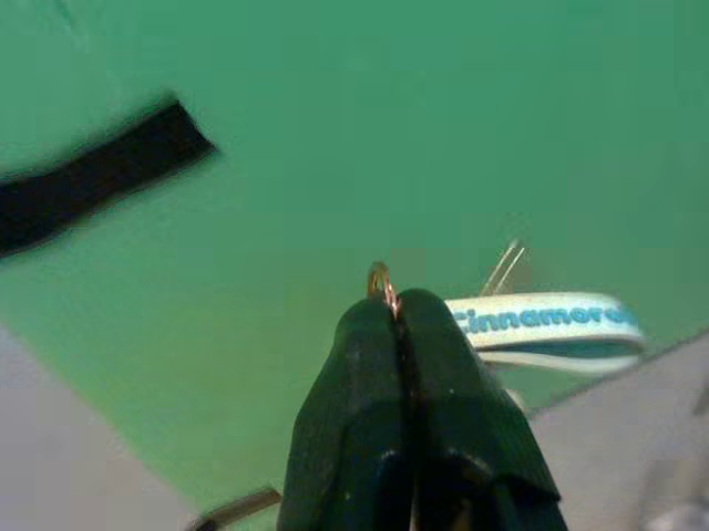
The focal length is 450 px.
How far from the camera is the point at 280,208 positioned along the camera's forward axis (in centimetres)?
13.6

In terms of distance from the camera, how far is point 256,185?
5.08 inches

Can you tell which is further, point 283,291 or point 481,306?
point 283,291

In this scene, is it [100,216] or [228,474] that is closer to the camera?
[100,216]

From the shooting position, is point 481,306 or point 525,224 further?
point 525,224

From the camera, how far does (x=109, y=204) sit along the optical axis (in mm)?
117

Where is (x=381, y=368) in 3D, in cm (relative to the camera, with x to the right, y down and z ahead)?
(0.3, 1.5, 6.6)

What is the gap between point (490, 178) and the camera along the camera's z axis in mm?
158

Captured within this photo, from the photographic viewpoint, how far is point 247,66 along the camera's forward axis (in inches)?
4.34

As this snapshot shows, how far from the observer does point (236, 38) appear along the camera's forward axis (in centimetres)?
10.6

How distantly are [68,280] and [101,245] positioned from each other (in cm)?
1.5

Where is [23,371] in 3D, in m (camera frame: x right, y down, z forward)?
(-0.104, 0.033, 0.139)

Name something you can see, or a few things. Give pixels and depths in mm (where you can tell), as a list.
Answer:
- white strap tag (544, 329): 116 mm
- key ring (379, 279)

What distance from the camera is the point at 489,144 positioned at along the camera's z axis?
150 millimetres

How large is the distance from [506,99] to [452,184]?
0.103ft

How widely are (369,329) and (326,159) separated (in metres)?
0.072

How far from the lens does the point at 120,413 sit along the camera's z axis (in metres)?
0.163

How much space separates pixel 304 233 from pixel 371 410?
0.092 metres
